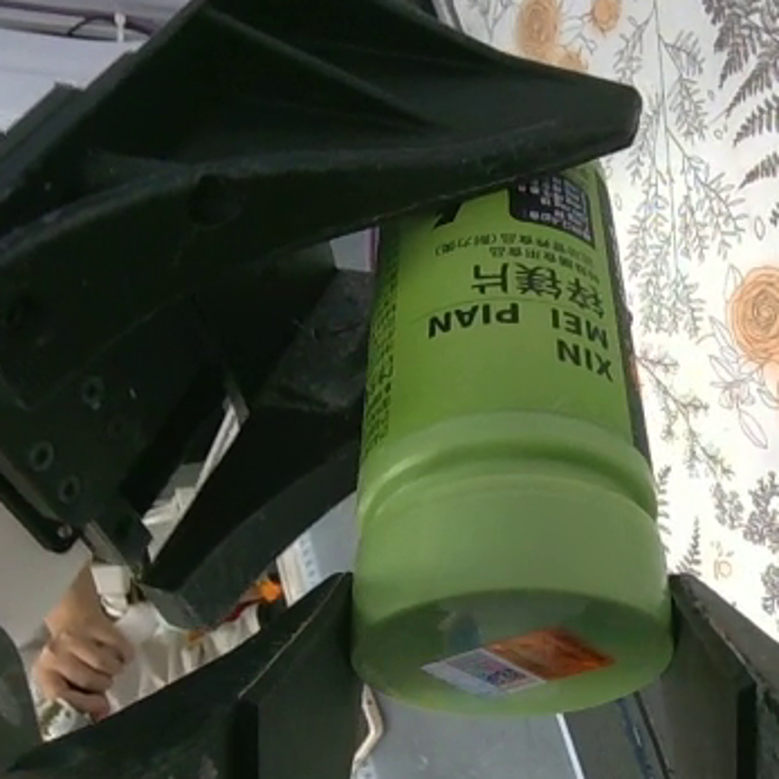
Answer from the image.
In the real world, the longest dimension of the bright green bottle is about 9.1 cm.
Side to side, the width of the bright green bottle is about 4.4 cm.
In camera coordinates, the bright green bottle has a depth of 11.4 cm.
